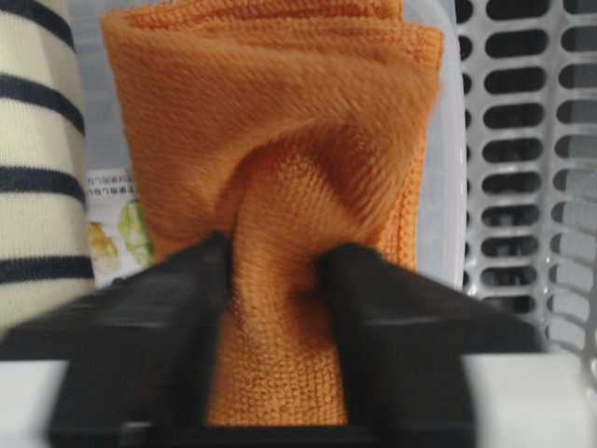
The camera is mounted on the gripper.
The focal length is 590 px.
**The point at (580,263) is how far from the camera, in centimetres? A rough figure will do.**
Its depth is about 25 centimeters.

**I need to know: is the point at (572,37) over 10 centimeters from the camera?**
Yes

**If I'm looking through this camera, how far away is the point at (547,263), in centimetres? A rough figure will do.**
About 26 centimeters from the camera.

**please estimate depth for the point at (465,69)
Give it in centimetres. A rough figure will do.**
24 centimeters from the camera.

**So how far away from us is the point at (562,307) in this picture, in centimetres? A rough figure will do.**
Approximately 27 centimeters.

